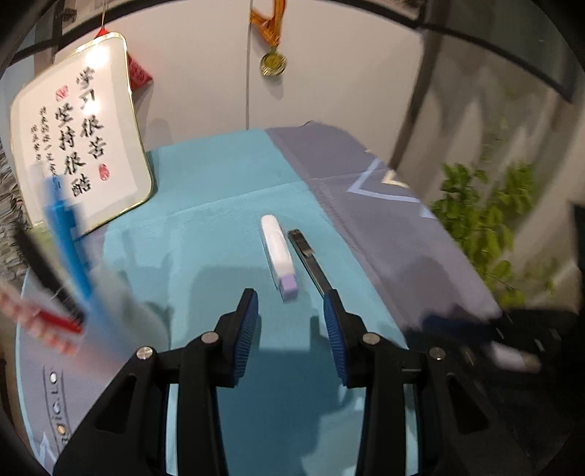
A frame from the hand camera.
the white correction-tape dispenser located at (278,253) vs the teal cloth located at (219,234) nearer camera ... white correction-tape dispenser
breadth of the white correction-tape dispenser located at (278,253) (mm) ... 19
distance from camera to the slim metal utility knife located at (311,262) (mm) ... 197
